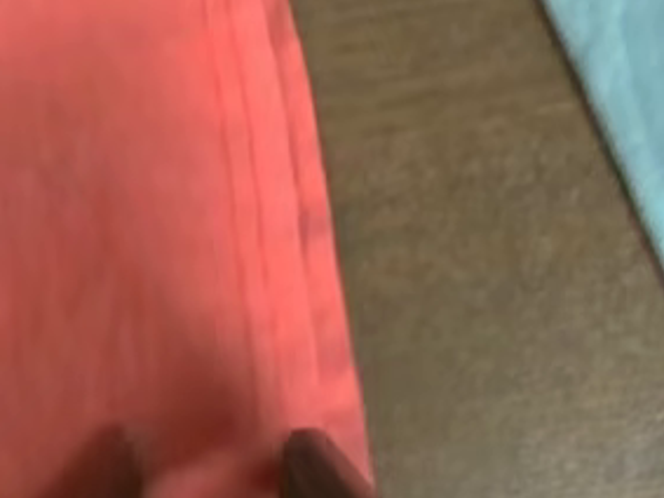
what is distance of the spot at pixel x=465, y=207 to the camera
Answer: It's 7.2 inches away.
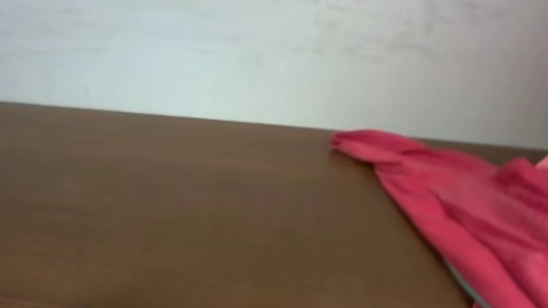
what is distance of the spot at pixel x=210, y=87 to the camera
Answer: It's 24.5 inches away.
